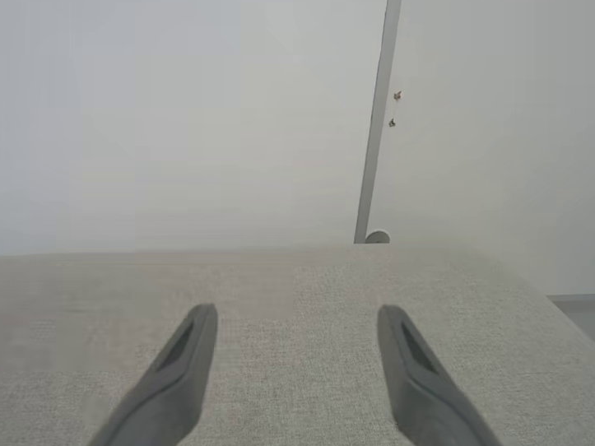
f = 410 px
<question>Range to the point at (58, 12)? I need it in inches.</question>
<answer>~17.4 in</answer>
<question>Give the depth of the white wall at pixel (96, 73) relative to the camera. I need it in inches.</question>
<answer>~18.7 in</answer>
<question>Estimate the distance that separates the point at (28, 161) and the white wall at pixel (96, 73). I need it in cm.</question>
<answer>~14.8 cm</answer>
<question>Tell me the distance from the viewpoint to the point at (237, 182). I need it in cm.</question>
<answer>~56.6 cm</answer>
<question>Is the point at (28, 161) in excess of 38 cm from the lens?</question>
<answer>yes</answer>
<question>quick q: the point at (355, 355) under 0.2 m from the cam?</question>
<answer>no</answer>
